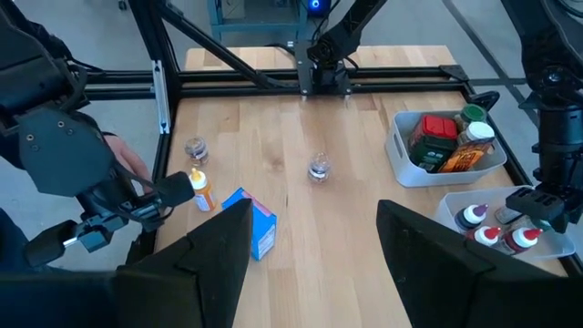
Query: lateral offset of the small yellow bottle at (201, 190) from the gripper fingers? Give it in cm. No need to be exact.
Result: Probably 16 cm to the left.
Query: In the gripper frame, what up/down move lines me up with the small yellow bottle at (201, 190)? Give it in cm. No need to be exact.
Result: Move the gripper 16 cm down.
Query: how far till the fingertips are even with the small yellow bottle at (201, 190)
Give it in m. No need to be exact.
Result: 0.34 m in the pointing direction.
